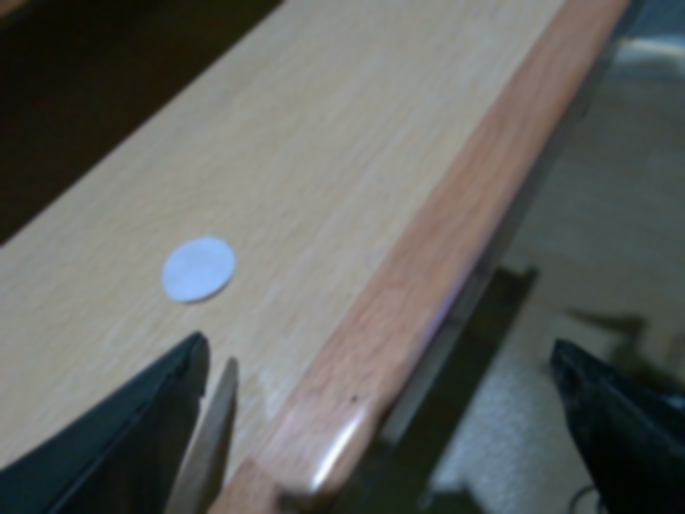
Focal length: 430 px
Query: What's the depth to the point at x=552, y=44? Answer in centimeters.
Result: 15.5 cm
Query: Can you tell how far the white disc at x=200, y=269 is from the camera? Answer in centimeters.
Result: 14.1 cm
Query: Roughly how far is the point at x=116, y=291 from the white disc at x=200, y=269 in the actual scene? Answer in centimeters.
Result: 3.0 cm
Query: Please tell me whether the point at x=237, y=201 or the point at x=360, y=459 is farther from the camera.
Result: The point at x=237, y=201
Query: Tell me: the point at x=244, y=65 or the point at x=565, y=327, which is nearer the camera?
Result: The point at x=244, y=65
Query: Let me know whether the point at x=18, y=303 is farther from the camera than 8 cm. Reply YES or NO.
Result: YES
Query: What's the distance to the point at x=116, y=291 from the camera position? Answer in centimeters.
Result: 14.3 cm
